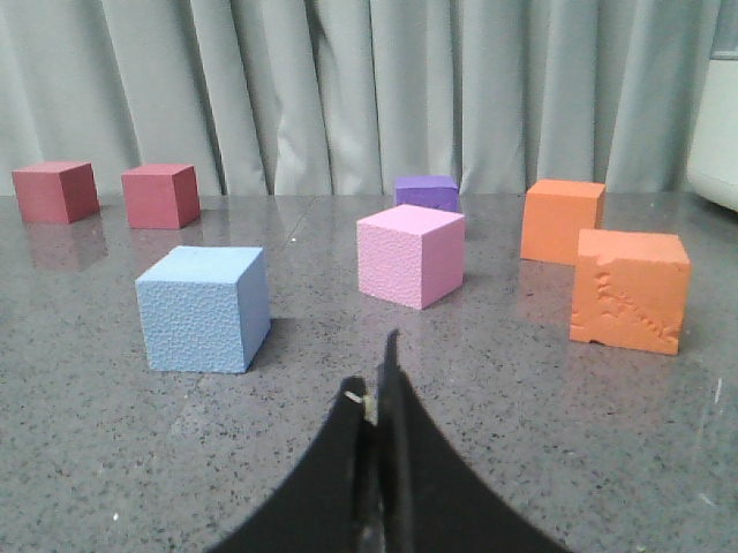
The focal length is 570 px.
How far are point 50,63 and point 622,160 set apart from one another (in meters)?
0.741

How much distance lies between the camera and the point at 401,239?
41.2 centimetres

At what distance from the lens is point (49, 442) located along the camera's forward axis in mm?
286

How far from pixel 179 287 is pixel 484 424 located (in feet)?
0.608

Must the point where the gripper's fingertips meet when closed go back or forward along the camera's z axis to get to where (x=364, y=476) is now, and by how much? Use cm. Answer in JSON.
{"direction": "back", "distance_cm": 3.2}

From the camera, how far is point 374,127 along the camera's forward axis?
0.741 meters

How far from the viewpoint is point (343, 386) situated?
0.109 metres

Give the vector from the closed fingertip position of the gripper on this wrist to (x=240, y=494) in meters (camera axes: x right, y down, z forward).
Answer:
(-0.058, 0.069, 0.133)

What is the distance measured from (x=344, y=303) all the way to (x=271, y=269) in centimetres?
10.4

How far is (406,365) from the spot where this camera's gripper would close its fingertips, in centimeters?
23.4

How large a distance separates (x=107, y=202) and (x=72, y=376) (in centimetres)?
46.7

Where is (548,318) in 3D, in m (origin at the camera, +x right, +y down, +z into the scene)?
(0.130, 0.039, 0.404)

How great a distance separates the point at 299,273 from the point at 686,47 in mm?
543

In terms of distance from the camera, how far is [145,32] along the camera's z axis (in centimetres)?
70.4

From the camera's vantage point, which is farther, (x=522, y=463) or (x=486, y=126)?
(x=486, y=126)

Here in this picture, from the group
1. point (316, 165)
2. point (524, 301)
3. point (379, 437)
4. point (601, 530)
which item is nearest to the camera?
point (379, 437)

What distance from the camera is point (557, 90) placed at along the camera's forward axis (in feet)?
2.295

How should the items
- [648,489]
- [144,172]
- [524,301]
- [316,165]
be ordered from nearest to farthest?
[648,489] → [524,301] → [144,172] → [316,165]

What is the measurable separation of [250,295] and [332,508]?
291 millimetres

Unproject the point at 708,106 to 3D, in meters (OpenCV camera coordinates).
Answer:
(0.364, -0.166, 0.607)

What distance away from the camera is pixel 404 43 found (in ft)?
2.272

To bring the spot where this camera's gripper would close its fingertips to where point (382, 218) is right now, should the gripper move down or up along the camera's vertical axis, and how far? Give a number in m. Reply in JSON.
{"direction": "up", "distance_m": 0.067}

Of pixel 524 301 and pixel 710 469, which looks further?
pixel 524 301

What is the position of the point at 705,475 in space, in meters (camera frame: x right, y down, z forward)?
(0.151, 0.094, 0.254)

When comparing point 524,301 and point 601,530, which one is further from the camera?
point 524,301

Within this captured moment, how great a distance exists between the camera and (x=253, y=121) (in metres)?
0.755

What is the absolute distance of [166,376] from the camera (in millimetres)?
344
